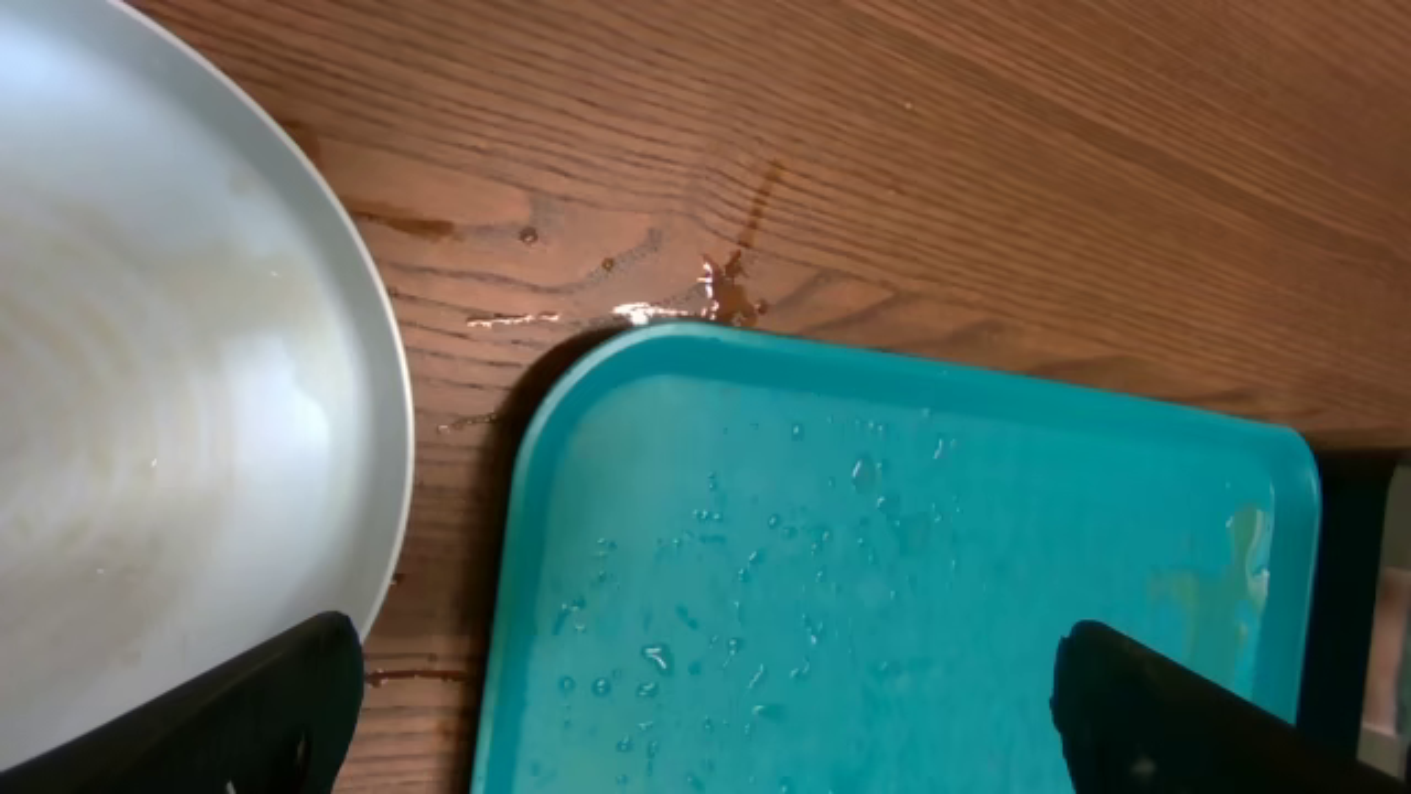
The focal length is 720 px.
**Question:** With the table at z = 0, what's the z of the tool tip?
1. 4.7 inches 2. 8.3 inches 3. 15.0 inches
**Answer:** 1

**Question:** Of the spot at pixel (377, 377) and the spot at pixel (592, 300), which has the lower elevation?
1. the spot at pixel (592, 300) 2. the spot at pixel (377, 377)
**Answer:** 1

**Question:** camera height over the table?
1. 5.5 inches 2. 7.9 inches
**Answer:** 2

